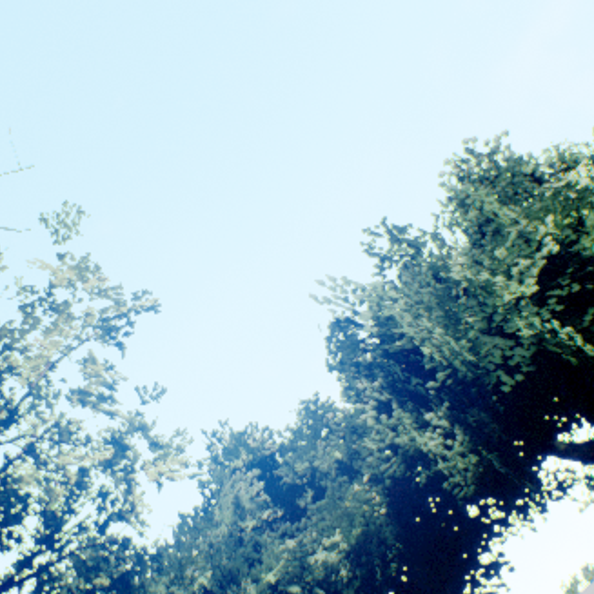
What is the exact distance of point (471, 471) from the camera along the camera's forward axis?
25589 mm

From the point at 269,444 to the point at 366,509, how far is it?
1190cm

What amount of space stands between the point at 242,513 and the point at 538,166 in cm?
2821

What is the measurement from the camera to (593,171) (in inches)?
1141

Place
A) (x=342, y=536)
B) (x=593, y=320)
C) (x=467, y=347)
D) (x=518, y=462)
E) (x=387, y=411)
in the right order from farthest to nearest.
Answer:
(x=342, y=536), (x=387, y=411), (x=518, y=462), (x=593, y=320), (x=467, y=347)

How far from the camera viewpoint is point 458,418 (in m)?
27.2

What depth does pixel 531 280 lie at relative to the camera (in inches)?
868

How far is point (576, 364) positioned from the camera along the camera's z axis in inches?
843

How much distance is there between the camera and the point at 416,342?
23147 millimetres

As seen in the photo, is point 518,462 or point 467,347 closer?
point 467,347

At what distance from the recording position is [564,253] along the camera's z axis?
78.6 ft

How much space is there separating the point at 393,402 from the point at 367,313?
216 inches

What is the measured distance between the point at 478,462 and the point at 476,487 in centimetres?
107

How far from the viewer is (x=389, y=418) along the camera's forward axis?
3040 centimetres

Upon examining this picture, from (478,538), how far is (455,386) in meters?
15.0

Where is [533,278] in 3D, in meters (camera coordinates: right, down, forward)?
(8.15, -0.53, 21.99)

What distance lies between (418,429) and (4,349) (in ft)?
62.9

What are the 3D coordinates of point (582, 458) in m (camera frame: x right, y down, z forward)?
(13.68, 8.05, 30.24)

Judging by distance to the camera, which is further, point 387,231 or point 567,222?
point 387,231

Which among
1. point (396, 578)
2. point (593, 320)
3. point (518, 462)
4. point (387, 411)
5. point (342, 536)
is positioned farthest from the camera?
point (396, 578)

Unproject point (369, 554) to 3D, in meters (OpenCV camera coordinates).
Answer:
(4.70, 17.43, 39.09)

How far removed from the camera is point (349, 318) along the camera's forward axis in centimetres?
3125

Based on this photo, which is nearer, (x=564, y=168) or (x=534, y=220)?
(x=534, y=220)
